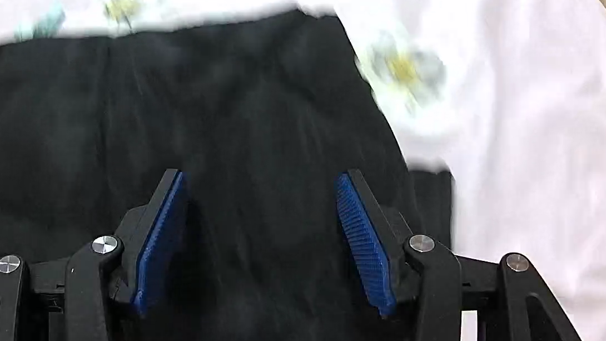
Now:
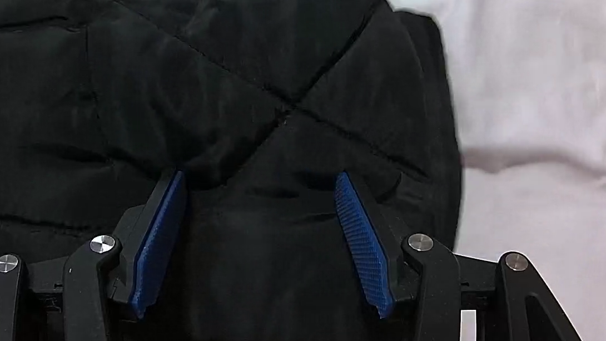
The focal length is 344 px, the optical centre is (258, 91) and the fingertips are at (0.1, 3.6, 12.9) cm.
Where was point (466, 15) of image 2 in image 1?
[481, 147]
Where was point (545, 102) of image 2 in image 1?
[540, 240]
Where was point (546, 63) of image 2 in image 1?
[548, 188]
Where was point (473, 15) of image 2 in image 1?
[488, 143]
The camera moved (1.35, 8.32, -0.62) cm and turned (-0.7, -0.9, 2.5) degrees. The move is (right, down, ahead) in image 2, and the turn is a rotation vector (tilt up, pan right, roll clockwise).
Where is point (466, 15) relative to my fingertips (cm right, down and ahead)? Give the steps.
Match in image 1: (481, 147)
Lens distortion: too large to triangulate
Depth by eye: about 21.5 cm
Right of the camera: about 15.3 cm
Down from the camera: about -5.6 cm
Offset = (right, down, depth) - fingertips = (15.3, -5.6, 21.5) - (0.1, 3.6, 12.9) = (15.2, -9.2, 8.6) cm
If I closed now, would that point be between the fingertips? no
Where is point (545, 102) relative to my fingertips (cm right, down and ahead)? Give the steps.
Match in image 1: (540, 240)
Lens distortion: too large to triangulate
Depth by eye: about 16.9 cm
Right of the camera: about 19.1 cm
Down from the camera: about 0.7 cm
Offset = (right, down, depth) - fingertips = (19.1, 0.7, 16.9) - (0.1, 3.6, 12.9) = (19.0, -2.9, 4.0) cm
If I closed now, would that point be between the fingertips? no
